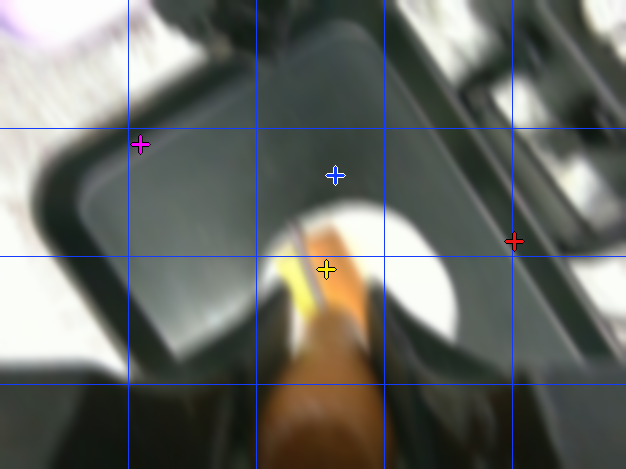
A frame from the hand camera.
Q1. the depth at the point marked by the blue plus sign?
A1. 26.4 centimetres.

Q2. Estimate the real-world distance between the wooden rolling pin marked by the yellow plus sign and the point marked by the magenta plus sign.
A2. 13.7 centimetres.

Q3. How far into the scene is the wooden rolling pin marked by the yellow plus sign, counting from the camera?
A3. 22.3 centimetres.

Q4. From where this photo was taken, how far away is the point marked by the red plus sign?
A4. 25.9 centimetres.

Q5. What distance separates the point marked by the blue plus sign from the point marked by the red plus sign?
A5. 11.9 centimetres.

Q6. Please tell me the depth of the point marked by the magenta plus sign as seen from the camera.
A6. 25.9 centimetres.

